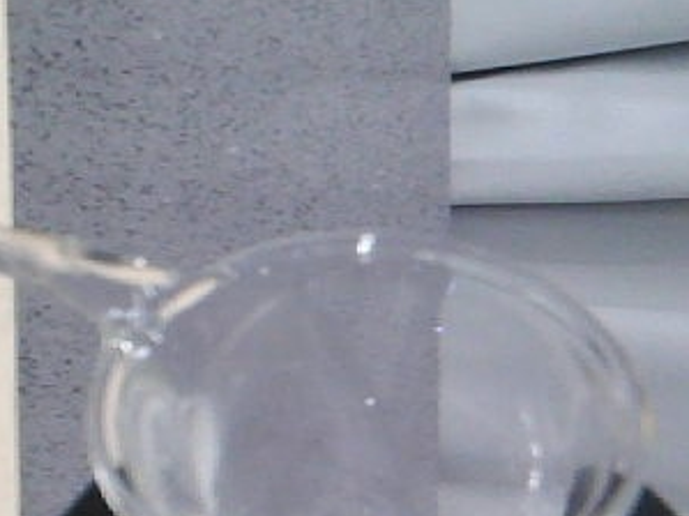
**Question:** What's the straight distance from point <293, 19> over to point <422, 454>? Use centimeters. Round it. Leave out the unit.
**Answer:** 35

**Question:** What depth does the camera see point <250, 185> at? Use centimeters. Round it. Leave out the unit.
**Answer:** 45

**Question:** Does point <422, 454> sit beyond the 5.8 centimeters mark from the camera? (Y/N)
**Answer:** Y.

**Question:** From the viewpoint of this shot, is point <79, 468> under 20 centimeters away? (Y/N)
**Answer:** N.

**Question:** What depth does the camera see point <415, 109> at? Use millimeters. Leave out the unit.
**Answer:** 558

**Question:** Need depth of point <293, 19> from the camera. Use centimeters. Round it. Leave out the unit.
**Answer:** 47

